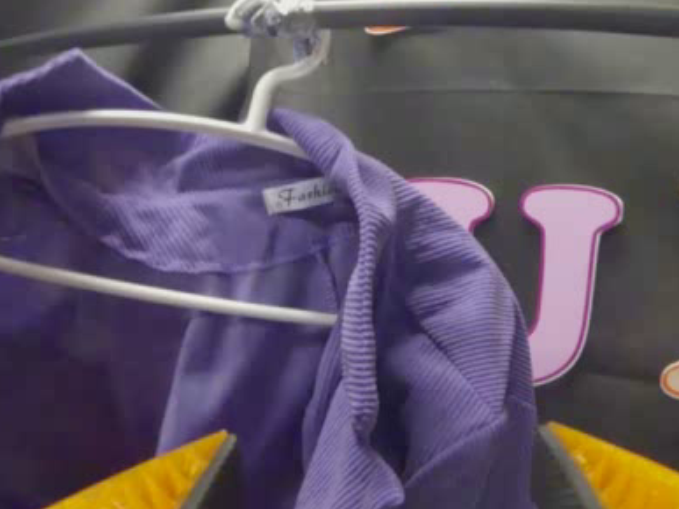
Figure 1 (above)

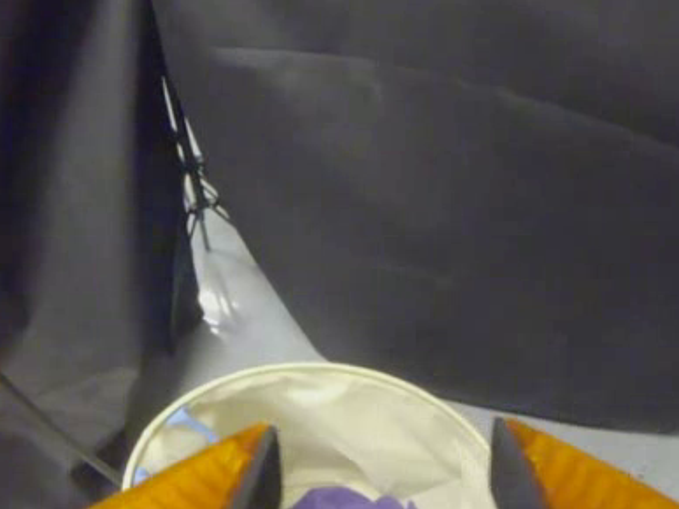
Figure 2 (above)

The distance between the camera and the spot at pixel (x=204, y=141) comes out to 0.732 metres.
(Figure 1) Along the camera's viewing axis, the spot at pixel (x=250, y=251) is 0.284 metres out.
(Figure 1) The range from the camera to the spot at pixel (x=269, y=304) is 0.278 metres.
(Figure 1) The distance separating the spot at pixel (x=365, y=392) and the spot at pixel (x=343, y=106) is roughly 0.691 metres.
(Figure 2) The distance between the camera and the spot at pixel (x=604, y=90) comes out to 0.478 metres.
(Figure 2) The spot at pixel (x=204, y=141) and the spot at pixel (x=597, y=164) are 0.502 metres apart.
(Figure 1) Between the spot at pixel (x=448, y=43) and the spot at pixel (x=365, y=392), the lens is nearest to the spot at pixel (x=365, y=392).
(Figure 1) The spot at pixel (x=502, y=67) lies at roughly 0.673 metres from the camera.
